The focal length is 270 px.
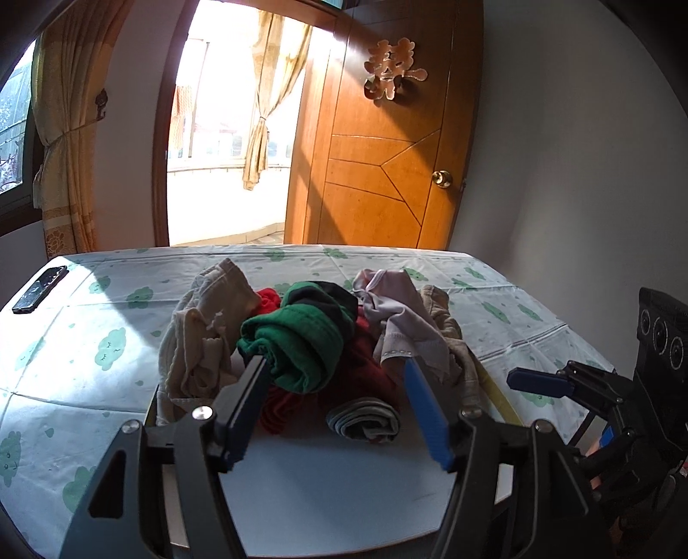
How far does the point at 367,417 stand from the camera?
16.5 centimetres

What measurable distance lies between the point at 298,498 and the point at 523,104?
1.067 m

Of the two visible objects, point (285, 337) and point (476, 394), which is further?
point (476, 394)

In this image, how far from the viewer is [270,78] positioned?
2.005 m

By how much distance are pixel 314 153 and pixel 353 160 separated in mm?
274

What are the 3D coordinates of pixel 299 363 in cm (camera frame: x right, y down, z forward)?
(-2.1, 4.1, 14.9)

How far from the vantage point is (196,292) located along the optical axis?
20.2 cm

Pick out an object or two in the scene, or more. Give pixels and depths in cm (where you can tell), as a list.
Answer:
- shallow white-bottomed drawer (336, 486): 14.8 cm
- wooden door (387, 172): 96.7 cm
- dark phone (41, 290)

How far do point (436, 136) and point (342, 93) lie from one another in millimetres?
529

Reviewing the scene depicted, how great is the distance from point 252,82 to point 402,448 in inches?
118.91

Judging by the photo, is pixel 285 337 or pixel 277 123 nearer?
pixel 285 337

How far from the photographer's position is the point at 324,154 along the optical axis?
1.173m

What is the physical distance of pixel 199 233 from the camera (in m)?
2.441

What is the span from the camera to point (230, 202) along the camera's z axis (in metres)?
2.544

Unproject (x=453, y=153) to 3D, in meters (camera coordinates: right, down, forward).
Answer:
(0.414, -0.489, 0.765)

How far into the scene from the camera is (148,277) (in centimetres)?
34.7

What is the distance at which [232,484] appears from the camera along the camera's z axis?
13.3 cm
